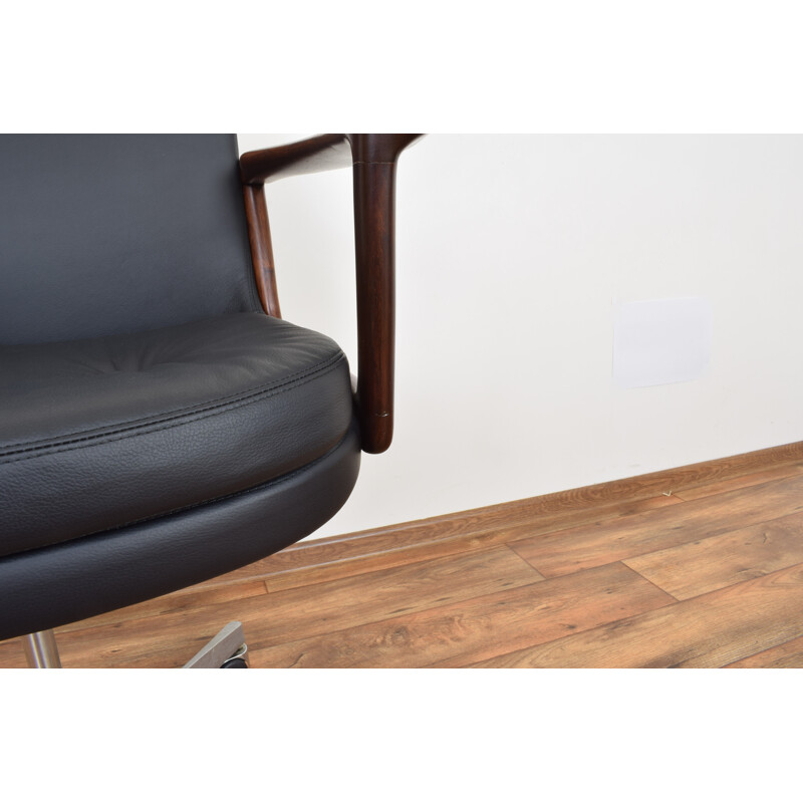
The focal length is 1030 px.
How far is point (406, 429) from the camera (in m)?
1.596
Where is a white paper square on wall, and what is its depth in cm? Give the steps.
Location: (661, 341)
Opposite edges: (613, 360), (713, 319)
Apparent size = √((713 − 613)² + (360 − 319)²) = 108 px
Real size ≈ 18.5 cm
Distance = focal length × real size / apparent size = 1030 × 18.5 / 108 = 176.4 cm
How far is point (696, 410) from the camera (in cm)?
185.0
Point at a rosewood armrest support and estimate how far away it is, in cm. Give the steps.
Location: (369, 251)
Opposite edges: (333, 134), (384, 450)
Apparent size = √((384 − 333)² + (450 − 134)²) = 320 px
Real size ≈ 31.2 cm
Distance = focal length × real size / apparent size = 1030 × 31.2 / 320 = 100.4 cm
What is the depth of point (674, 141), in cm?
167.9
